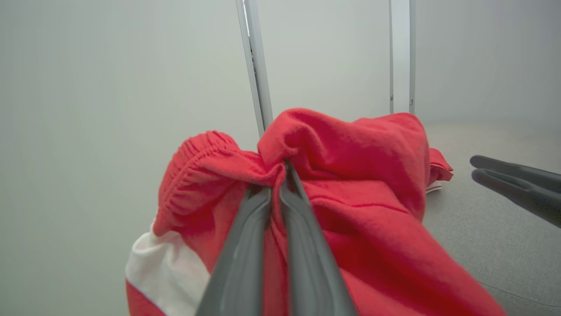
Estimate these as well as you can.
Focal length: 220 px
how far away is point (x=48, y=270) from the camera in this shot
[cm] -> 44.5 centimetres
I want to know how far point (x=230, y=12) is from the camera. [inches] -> 25.3 inches
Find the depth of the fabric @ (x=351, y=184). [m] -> 0.100 metres
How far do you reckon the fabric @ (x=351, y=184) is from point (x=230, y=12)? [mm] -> 723 millimetres
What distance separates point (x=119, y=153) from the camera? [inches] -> 20.1 inches
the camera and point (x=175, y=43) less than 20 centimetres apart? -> No
